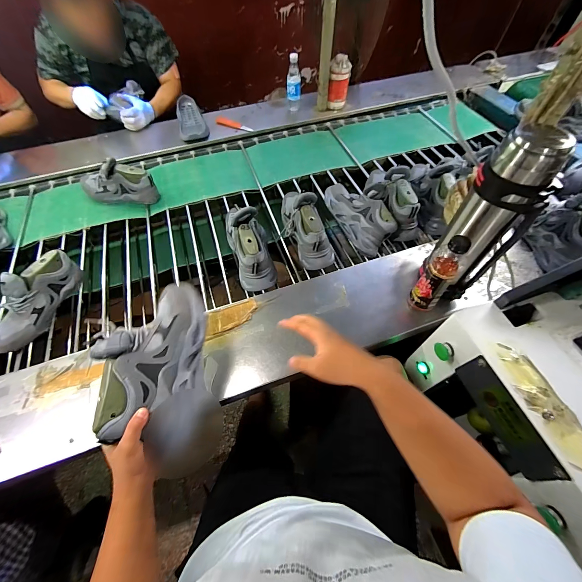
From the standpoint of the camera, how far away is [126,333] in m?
0.466

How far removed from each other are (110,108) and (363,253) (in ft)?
3.953

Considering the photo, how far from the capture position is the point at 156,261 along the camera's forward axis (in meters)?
1.252

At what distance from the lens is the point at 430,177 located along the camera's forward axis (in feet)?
2.963

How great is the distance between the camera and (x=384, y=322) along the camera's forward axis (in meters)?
0.719

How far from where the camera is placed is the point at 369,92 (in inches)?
53.40

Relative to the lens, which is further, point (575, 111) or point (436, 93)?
point (436, 93)

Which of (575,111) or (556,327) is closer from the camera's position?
(556,327)

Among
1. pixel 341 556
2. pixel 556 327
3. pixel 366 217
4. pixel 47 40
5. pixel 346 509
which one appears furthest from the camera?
pixel 47 40

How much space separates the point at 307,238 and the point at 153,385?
521mm

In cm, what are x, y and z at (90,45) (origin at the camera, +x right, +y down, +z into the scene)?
(-81.1, -99.6, 113.0)

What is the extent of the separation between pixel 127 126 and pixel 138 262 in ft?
1.892

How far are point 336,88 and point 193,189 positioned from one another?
77.7 cm

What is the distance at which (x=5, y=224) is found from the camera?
91.6cm

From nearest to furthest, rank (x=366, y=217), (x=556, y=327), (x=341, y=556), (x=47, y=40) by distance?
(x=341, y=556) → (x=556, y=327) → (x=366, y=217) → (x=47, y=40)

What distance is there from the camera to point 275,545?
1.132 ft

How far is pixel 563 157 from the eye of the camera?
0.442 meters

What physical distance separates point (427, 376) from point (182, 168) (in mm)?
1130

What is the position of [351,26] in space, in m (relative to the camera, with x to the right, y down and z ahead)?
(0.303, -1.317, 1.387)

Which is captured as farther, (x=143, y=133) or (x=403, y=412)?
(x=143, y=133)

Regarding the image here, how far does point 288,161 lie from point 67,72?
102.9 cm

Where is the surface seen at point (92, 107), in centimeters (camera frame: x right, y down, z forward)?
(-79.3, -73.4, 111.3)

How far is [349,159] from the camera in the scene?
45.34 inches
